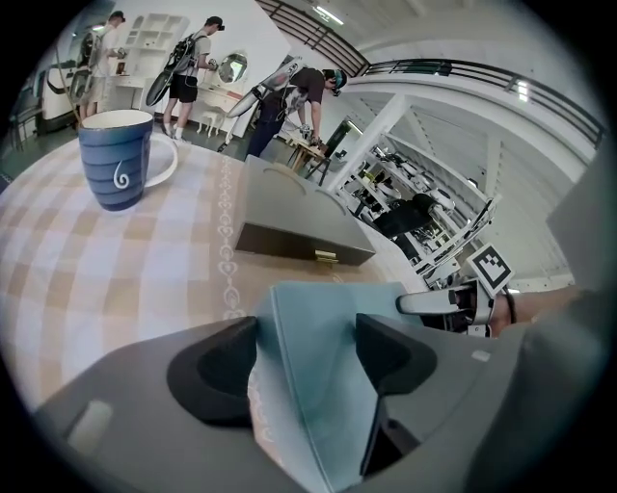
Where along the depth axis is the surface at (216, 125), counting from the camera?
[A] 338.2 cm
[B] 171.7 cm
[B]

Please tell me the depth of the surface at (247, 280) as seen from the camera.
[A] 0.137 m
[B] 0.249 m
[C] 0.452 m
[A]

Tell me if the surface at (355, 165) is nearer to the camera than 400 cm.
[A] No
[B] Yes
[B]

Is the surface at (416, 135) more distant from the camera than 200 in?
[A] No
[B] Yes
[A]

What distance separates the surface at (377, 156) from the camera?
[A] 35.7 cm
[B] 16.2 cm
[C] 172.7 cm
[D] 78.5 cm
[C]

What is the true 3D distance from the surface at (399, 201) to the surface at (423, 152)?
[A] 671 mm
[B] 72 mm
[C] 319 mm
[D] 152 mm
[A]

